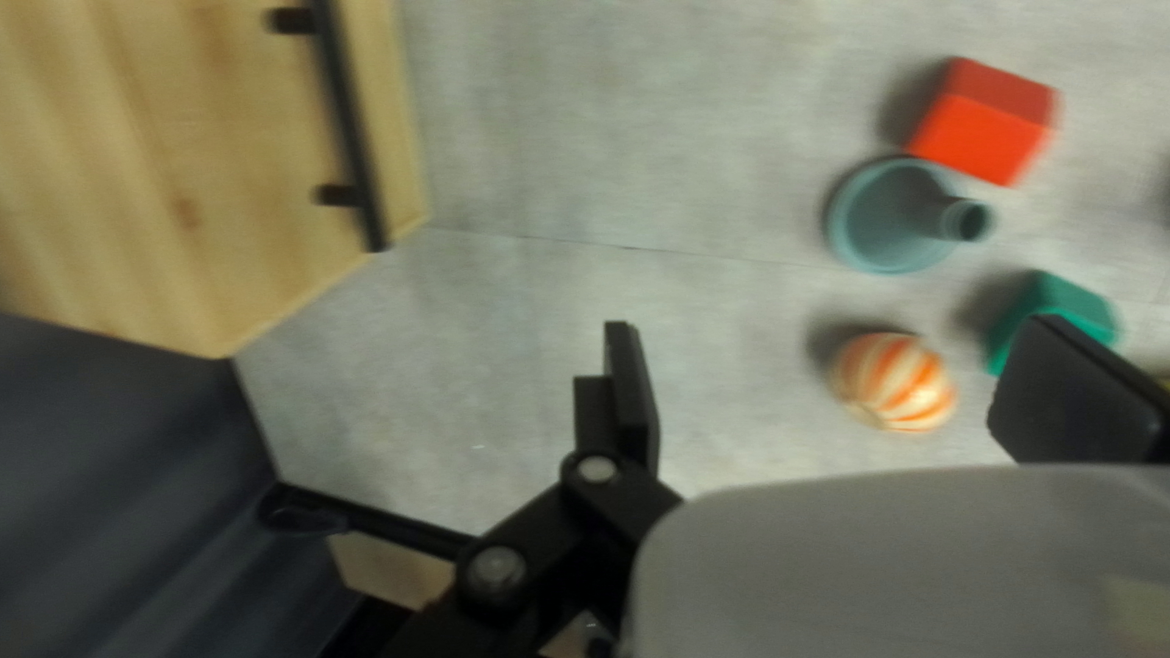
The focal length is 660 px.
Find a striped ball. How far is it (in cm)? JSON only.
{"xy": [896, 382], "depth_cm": 29.2}
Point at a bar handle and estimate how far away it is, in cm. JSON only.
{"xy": [348, 123], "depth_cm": 28.6}
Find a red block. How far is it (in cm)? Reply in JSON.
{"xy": [986, 123], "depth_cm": 24.0}
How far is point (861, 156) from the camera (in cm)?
29.2
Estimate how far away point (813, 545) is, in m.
0.075
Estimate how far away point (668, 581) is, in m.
0.073
